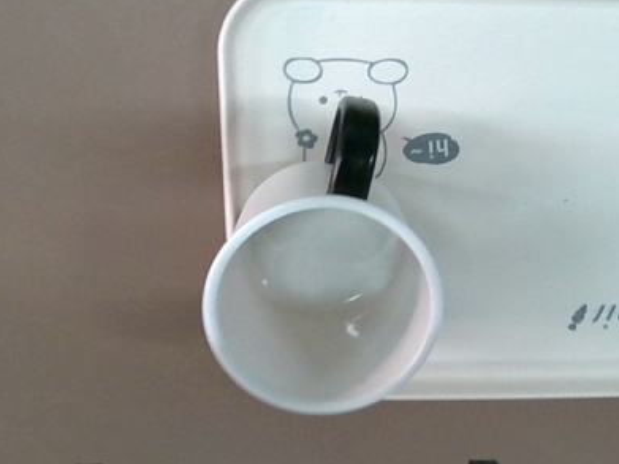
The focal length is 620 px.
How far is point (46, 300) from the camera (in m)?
0.33
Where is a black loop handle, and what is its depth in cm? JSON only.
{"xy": [353, 141], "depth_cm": 23.2}
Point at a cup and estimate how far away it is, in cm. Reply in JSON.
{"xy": [322, 301], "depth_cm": 32.4}
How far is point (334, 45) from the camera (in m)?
0.29
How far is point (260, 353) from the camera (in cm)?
27.1
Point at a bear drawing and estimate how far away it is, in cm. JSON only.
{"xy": [318, 79], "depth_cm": 29.2}
